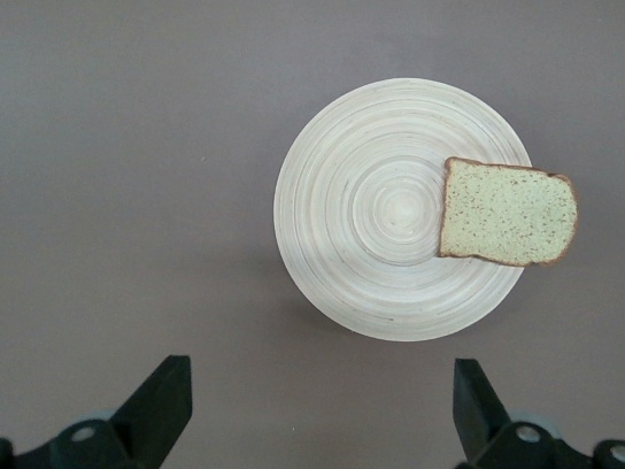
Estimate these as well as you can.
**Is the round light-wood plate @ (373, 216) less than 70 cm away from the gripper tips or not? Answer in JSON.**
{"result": true}

